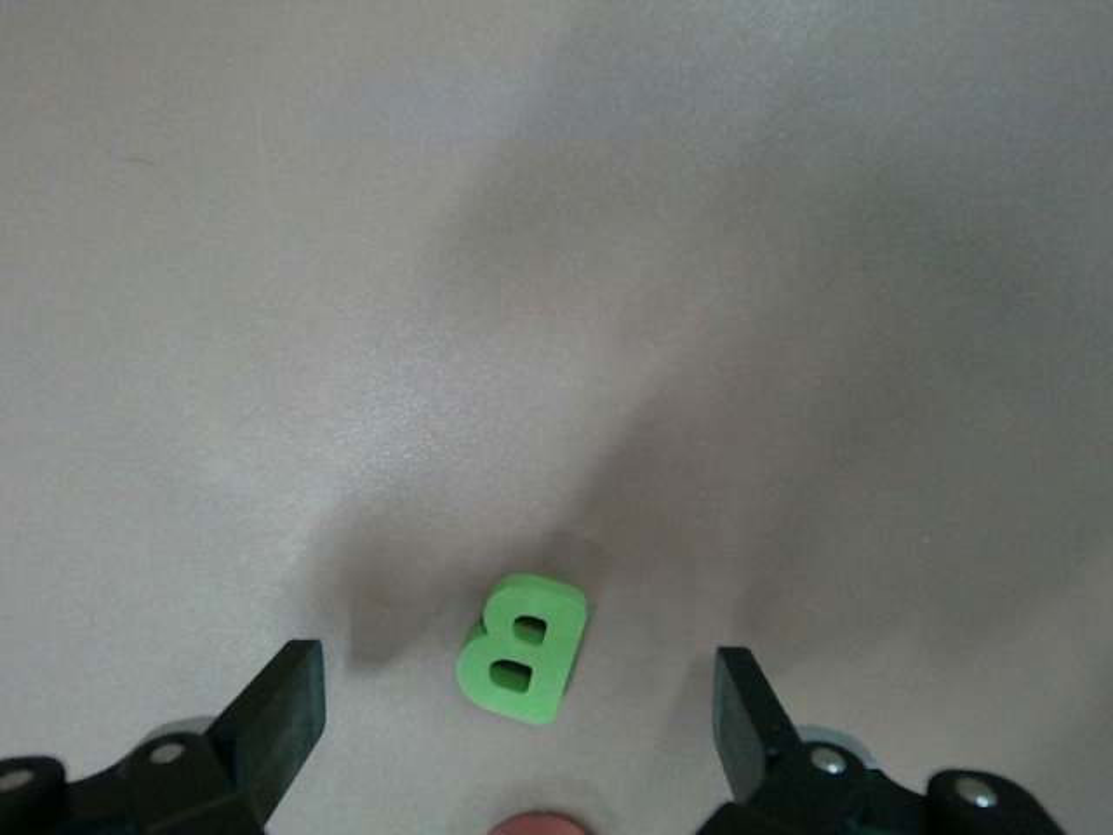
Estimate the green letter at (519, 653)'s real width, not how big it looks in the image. around 0.023m
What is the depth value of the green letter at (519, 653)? around 0.150m
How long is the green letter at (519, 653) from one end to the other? around 0.033m
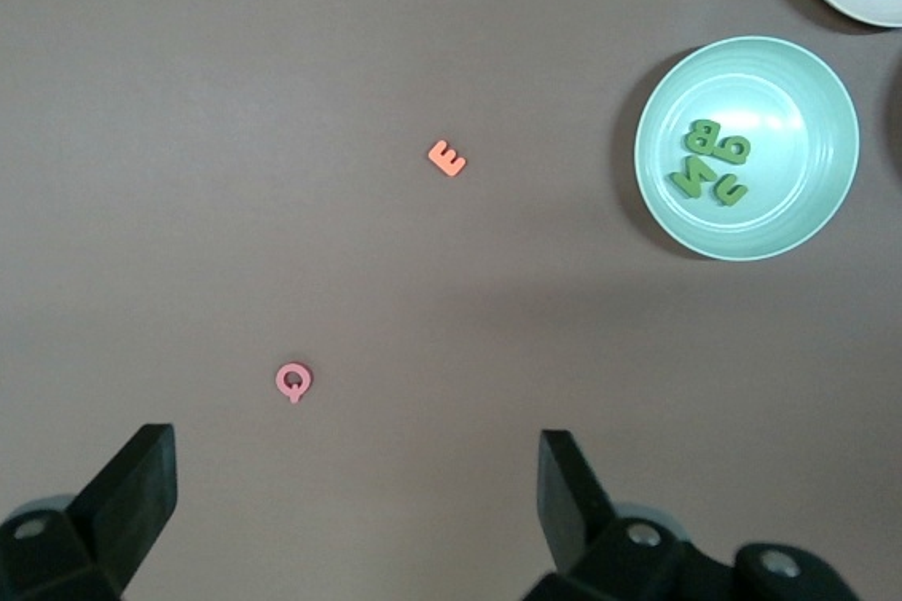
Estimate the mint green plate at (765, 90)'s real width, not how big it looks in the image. around 0.198m
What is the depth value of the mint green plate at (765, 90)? around 0.559m
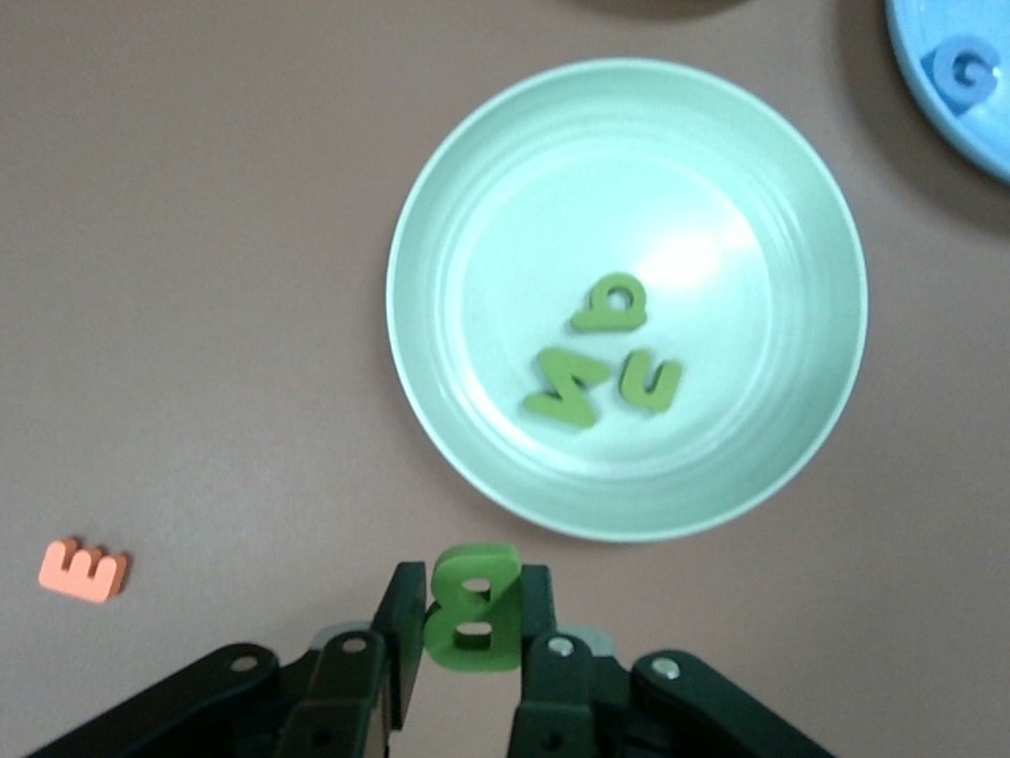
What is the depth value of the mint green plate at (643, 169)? around 0.273m
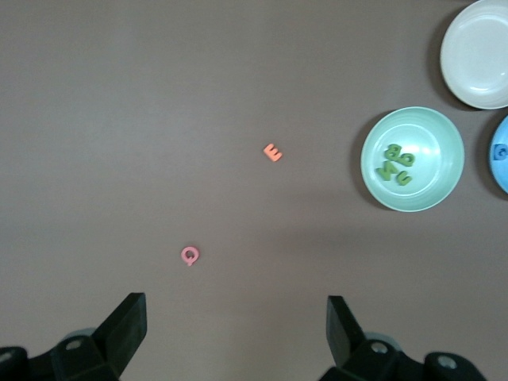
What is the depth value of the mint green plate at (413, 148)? around 0.598m
